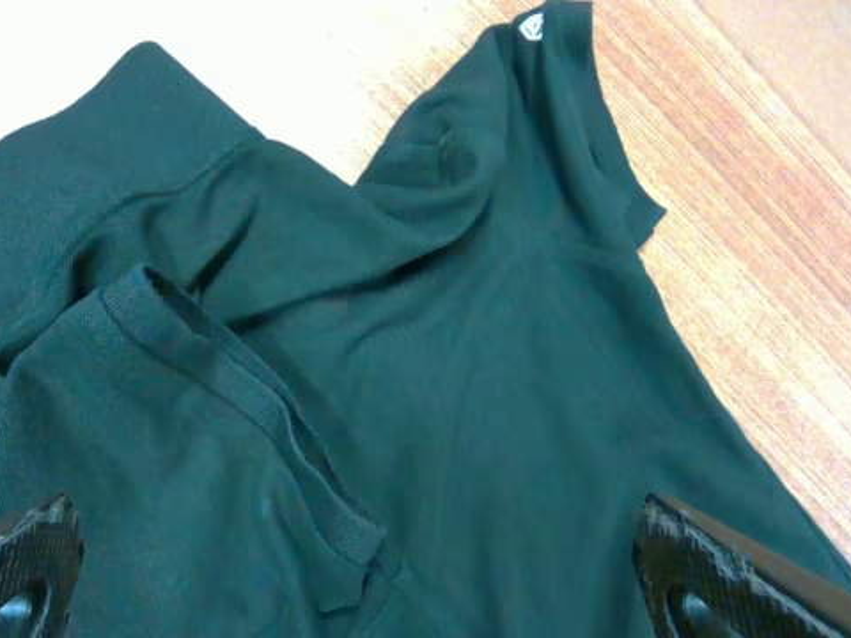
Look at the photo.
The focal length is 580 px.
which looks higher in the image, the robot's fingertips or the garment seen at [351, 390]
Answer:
The garment seen at [351, 390]
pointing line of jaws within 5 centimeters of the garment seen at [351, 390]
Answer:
No
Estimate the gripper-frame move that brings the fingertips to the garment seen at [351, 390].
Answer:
Left by 0.4 centimeters / down by 6.4 centimeters / forward by 13.8 centimeters
